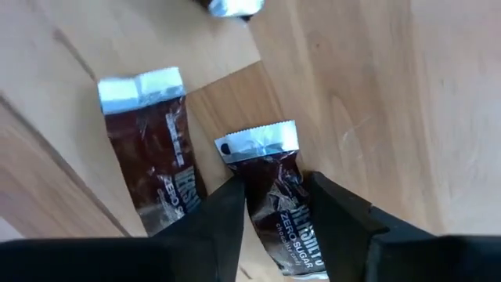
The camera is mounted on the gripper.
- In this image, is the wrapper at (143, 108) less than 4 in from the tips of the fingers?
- Yes.
